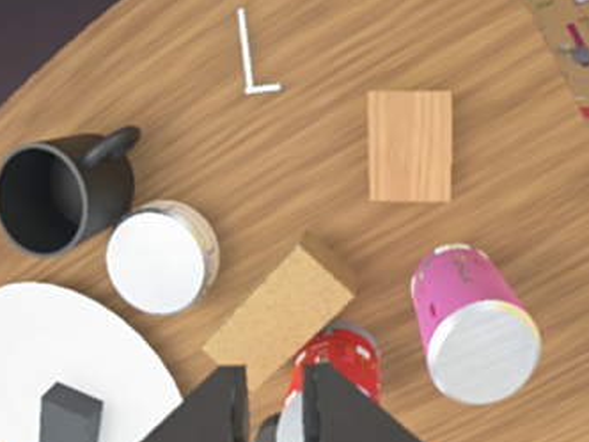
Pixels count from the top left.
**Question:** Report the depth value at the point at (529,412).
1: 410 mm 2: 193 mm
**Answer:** 1

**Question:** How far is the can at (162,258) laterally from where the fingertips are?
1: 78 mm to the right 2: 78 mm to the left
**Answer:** 2

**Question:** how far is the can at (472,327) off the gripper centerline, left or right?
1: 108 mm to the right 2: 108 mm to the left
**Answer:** 1

